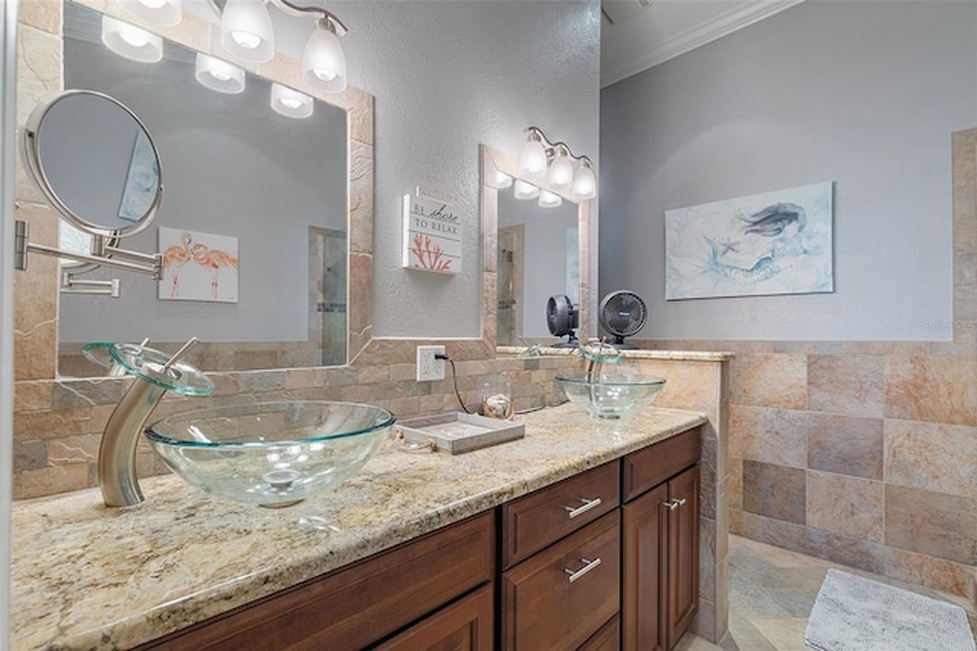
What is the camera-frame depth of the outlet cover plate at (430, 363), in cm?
159.6
